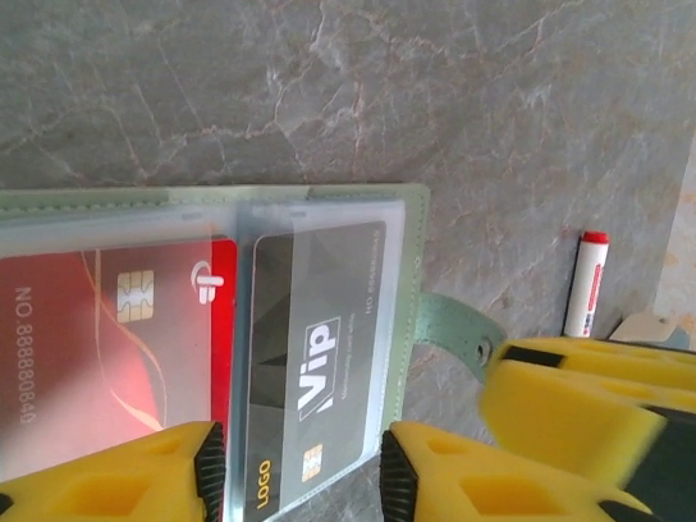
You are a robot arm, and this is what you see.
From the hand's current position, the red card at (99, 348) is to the left.
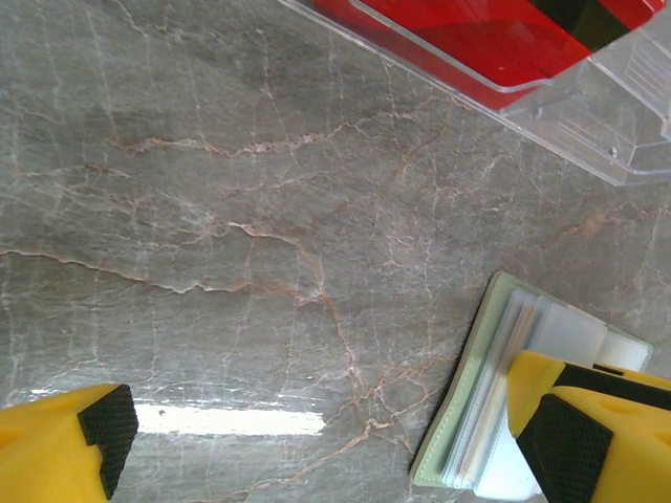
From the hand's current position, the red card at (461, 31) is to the right.
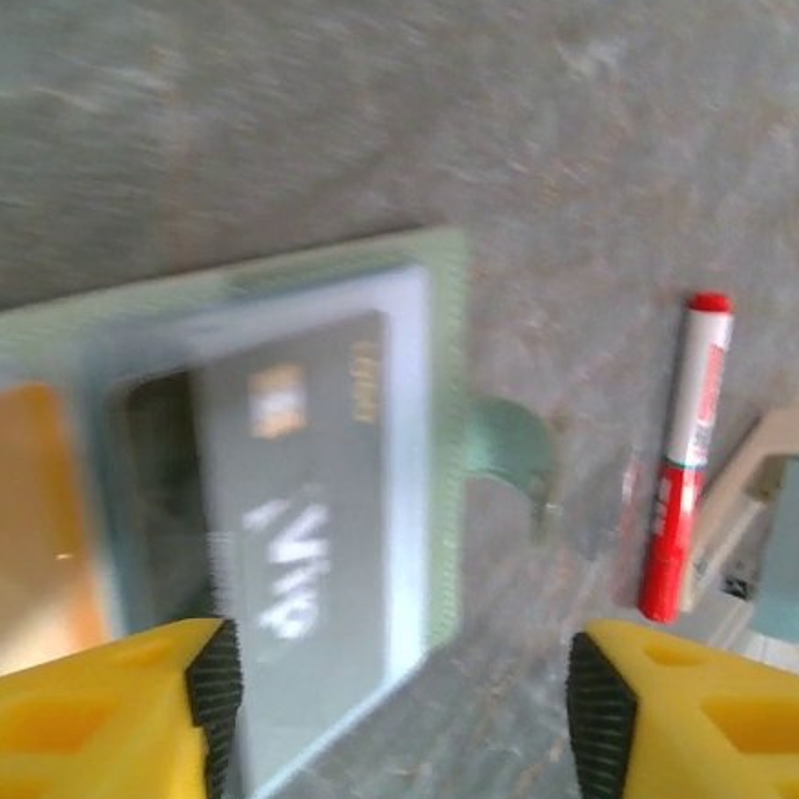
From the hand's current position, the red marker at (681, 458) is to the right.
